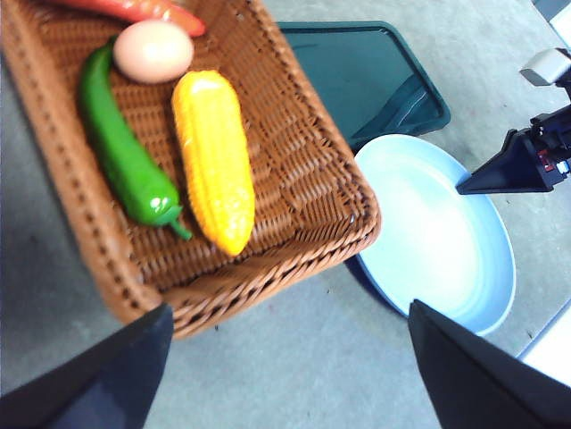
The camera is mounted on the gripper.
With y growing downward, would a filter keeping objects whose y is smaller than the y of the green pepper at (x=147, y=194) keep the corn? Yes
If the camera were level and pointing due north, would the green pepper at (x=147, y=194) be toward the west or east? West
